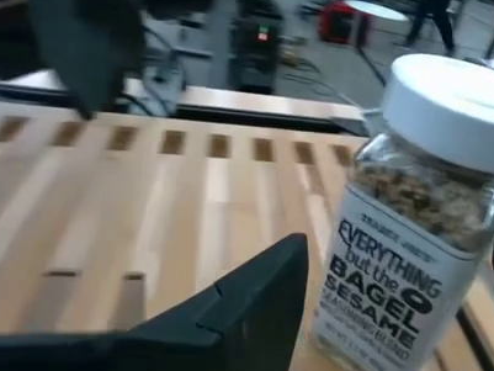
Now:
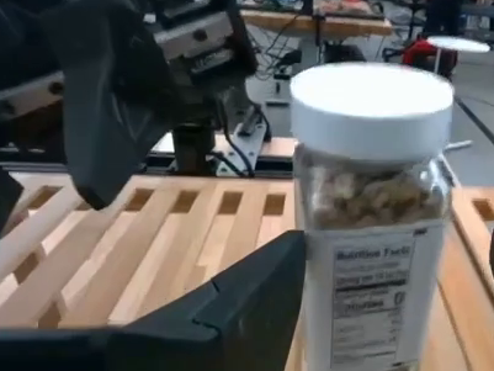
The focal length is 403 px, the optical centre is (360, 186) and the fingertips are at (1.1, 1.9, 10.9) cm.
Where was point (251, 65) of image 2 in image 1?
[209, 0]
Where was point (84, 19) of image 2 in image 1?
out of view
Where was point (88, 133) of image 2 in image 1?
[68, 54]
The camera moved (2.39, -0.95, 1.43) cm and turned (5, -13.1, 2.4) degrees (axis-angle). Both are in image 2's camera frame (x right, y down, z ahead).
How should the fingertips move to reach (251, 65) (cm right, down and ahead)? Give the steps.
Same point in image 1: (209, 0)
Lens distortion: small
Without the rotation = (209, 0) rotated by (-5, 13.1, -2.4) degrees = (304, 54)
Shift in x = 304 - 251 = 53 px
Pixels from centre = 304 - 360 = -56 px
Depth = (focal length * move right - pixels from centre * move ahead) / shift = (403 * 2.39 - (-56) * 1.43) / 53 = (963.17 - (-80.08)) / 53 = 1043.25 / 53 = 19.7 cm
Right of the camera = (x - centre x) * depth / focal length = (251 - 360) * 19.7 / 403 = -5.3 cm
Down from the camera = (y - centre y) * depth / focal length = (65 - 186) * 19.7 / 403 = -5.9 cm
Offset = (right, down, depth) - fingertips = (-5.3, -5.9, 19.7) - (1.1, 1.9, 10.9) = (-6.4, -7.8, 8.8) cm
Between the fingers? no
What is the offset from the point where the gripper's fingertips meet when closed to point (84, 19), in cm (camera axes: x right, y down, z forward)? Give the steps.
Same point in image 1: out of view, so can't triangulate
Depth: about 13.1 cm
Right of the camera = (x - centre x) * depth / focal length = (84 - 360) * 13.1 / 403 = -9.0 cm
Down from the camera = (y - centre y) * depth / focal length = (19 - 186) * 13.1 / 403 = -5.4 cm
Offset = (right, down, depth) - fingertips = (-9.0, -5.4, 13.1) - (1.1, 1.9, 10.9) = (-10.1, -7.3, 2.2) cm
Between the fingers? no
